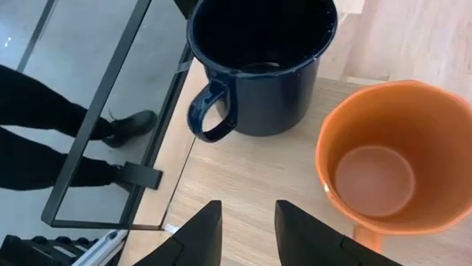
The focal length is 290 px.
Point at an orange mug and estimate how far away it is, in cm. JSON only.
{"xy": [405, 160], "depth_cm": 22.9}
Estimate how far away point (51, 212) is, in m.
0.177
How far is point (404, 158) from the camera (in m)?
0.229
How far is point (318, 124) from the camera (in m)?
0.271
